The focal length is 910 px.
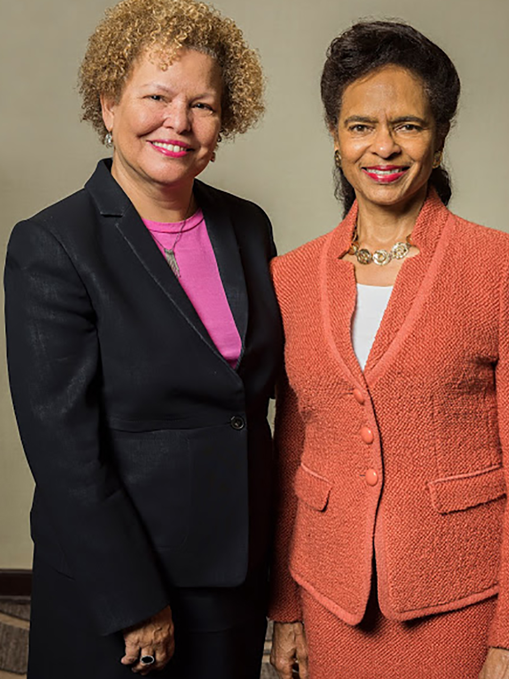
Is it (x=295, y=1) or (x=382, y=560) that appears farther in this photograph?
(x=295, y=1)

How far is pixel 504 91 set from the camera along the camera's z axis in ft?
11.4

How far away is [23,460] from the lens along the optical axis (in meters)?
3.63

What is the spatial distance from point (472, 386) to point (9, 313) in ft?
2.75

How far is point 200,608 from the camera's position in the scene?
5.86 feet

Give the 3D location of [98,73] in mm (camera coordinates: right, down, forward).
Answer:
(-304, -519, 1793)

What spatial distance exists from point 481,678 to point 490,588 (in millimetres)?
164

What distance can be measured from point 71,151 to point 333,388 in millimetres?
2075

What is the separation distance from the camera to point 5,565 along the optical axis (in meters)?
3.73

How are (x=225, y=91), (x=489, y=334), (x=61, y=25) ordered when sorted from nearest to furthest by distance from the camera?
(x=489, y=334) < (x=225, y=91) < (x=61, y=25)

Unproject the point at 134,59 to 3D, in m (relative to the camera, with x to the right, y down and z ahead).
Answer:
(-0.23, -0.53, 1.73)

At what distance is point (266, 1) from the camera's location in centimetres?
334

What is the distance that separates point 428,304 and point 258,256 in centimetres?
45

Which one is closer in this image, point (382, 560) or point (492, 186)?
point (382, 560)

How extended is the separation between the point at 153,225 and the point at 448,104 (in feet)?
2.00

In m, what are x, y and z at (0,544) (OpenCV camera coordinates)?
(-1.03, 0.83, 3.72)

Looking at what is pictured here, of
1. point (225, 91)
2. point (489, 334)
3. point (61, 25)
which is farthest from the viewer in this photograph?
point (61, 25)

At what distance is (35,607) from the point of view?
6.13 ft

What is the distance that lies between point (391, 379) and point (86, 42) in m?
2.24

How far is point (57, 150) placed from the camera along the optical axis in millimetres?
3414

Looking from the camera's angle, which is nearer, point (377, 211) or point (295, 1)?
point (377, 211)

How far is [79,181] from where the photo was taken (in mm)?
3442

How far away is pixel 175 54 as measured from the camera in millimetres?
1707
